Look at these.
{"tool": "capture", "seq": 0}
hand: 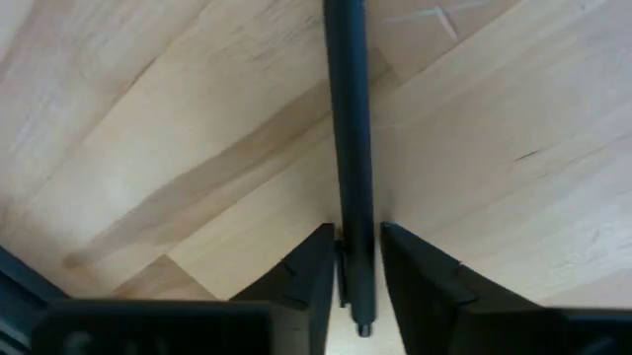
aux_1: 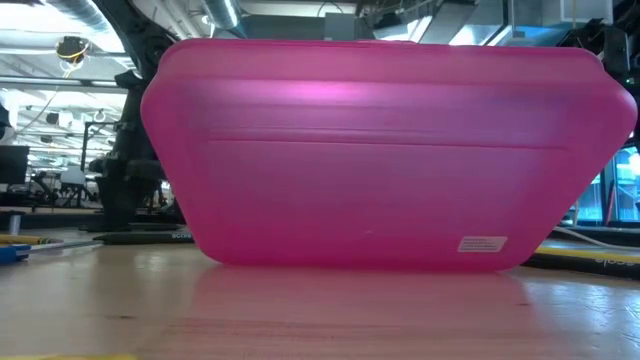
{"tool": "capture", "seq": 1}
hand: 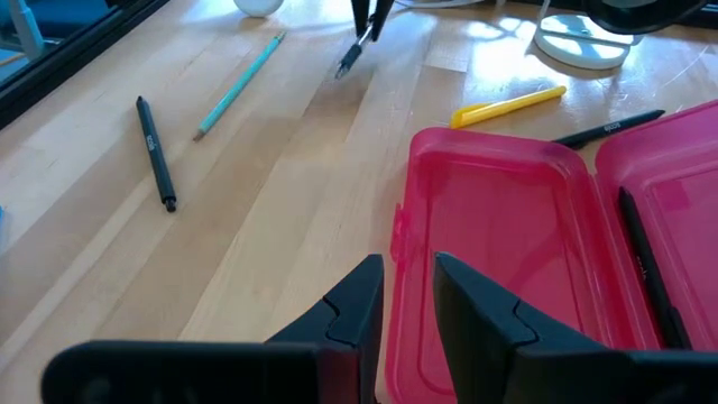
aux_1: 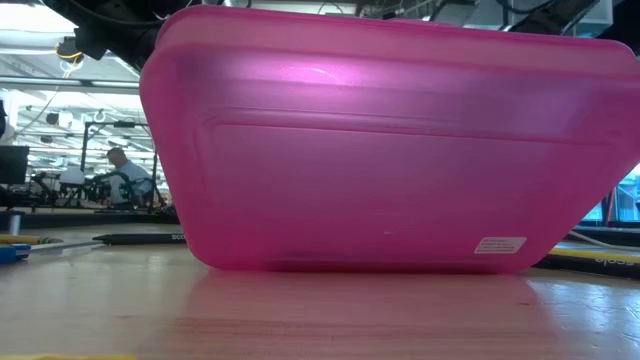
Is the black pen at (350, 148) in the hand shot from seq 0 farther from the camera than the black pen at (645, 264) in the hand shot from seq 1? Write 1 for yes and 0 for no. 0
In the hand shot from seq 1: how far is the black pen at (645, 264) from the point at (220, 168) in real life 0.320 m
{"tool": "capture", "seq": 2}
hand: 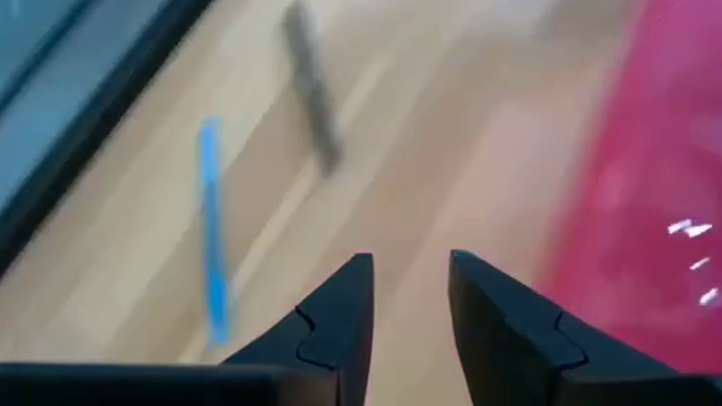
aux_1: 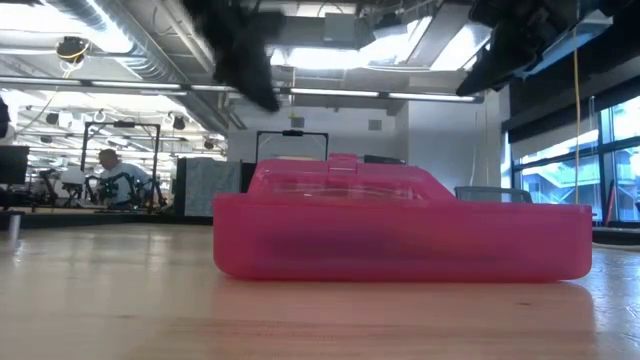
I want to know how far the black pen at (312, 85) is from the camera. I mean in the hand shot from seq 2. 0.335 m
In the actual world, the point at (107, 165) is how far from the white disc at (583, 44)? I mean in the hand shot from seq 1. 0.501 m
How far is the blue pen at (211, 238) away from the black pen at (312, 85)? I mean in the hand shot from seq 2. 0.131 m
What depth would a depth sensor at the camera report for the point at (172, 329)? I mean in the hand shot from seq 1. 0.215 m
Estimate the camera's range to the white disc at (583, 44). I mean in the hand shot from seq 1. 0.414 m
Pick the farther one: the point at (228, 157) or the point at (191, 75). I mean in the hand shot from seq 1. the point at (191, 75)
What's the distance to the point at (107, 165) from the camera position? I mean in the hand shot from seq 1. 0.291 m
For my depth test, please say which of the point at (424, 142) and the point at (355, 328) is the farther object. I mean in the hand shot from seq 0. the point at (355, 328)
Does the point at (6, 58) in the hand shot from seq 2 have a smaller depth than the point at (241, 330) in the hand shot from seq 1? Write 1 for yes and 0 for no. 0
